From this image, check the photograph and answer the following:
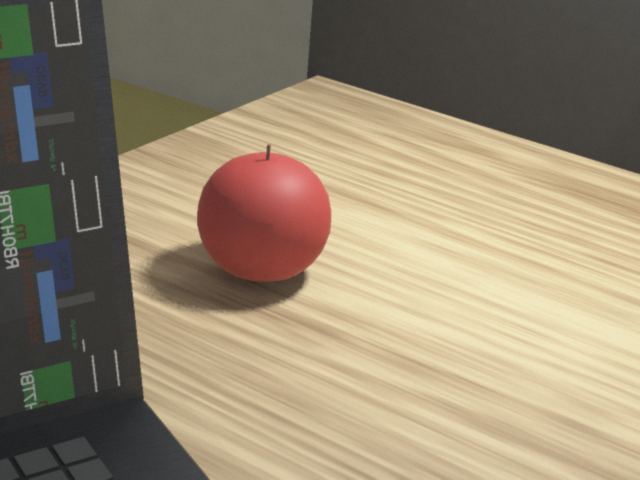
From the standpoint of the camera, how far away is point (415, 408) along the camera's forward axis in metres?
0.656

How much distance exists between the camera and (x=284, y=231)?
28.50 inches

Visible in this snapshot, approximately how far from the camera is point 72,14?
1.868 ft

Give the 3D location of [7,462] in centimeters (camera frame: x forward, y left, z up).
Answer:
(56.8, 14.6, -10.4)

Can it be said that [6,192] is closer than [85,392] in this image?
Yes

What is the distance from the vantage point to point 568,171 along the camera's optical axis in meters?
0.966

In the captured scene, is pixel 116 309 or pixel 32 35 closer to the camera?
pixel 32 35

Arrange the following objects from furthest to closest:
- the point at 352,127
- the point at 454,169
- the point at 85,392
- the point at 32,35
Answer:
1. the point at 352,127
2. the point at 454,169
3. the point at 85,392
4. the point at 32,35

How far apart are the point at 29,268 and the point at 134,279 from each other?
0.179m

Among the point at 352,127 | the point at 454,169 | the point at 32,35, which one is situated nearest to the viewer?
the point at 32,35

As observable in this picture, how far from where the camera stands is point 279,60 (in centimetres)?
305.8

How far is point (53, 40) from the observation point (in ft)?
1.859

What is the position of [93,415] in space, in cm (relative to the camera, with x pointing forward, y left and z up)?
(60.8, 11.3, -8.8)

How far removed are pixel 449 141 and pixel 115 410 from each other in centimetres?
47.4

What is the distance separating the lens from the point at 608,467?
2.040 ft

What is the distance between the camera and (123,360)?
0.616 meters

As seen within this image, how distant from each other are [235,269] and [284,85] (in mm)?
2370

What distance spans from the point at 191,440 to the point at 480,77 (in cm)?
51.6

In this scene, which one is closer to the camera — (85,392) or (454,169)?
(85,392)

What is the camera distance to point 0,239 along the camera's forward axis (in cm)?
57.0

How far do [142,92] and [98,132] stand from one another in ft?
9.072

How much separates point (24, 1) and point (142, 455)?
0.220 m

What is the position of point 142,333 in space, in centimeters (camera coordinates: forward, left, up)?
(70.2, 10.3, -5.4)
